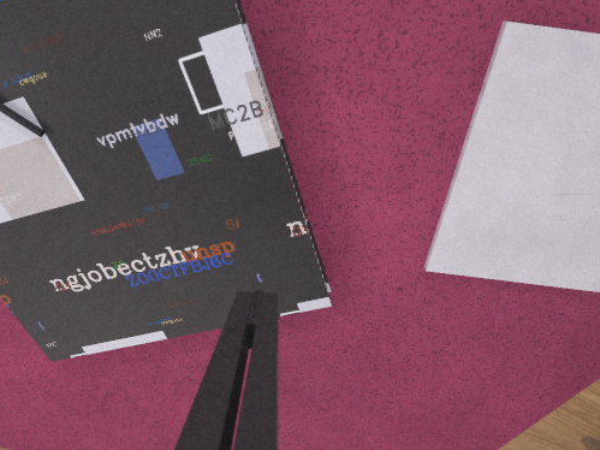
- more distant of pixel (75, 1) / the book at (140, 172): book at (140, 172)
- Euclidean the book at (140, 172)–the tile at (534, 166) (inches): 6.3
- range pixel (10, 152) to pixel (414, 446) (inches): 10.9
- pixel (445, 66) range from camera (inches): 5.8
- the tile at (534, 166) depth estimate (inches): 6.3
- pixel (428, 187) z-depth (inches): 6.7
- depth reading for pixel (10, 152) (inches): 6.3
